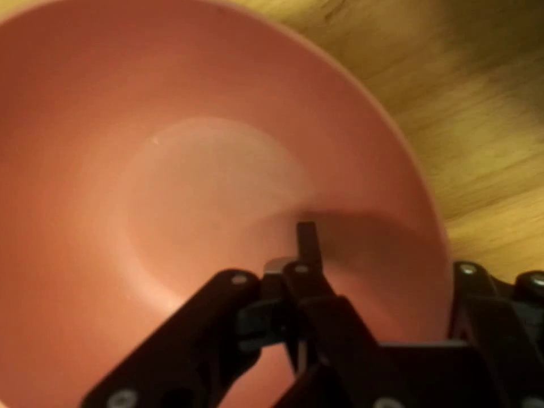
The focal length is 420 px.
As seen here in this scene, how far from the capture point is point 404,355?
0.091m

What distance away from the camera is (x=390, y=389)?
0.071 meters

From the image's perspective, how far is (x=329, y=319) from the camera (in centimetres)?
9.4

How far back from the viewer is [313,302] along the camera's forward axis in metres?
0.101

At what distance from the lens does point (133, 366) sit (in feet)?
0.284

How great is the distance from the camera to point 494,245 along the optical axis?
0.559 feet

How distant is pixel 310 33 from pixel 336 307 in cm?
10.4

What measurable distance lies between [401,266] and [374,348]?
67 mm

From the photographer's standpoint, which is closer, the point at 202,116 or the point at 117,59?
the point at 117,59

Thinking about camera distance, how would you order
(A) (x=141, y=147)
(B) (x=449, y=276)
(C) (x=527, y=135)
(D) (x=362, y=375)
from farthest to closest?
(A) (x=141, y=147), (C) (x=527, y=135), (B) (x=449, y=276), (D) (x=362, y=375)

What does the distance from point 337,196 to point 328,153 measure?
21 mm

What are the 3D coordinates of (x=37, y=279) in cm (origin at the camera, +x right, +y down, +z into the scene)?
(-9.6, 3.1, 17.3)

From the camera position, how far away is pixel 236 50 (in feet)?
0.402

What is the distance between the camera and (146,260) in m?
0.195

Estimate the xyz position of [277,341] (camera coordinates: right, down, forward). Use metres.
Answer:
(0.002, 0.041, 0.122)

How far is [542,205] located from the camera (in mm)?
161

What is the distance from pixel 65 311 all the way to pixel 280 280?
108 millimetres

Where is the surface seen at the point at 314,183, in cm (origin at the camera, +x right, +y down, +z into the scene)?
(1.7, -0.8, 16.4)

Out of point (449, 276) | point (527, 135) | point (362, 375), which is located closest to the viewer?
point (362, 375)

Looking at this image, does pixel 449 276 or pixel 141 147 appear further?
pixel 141 147

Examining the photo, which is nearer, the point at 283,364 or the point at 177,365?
the point at 177,365

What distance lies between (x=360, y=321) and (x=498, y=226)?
0.105m

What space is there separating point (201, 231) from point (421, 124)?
0.335 feet
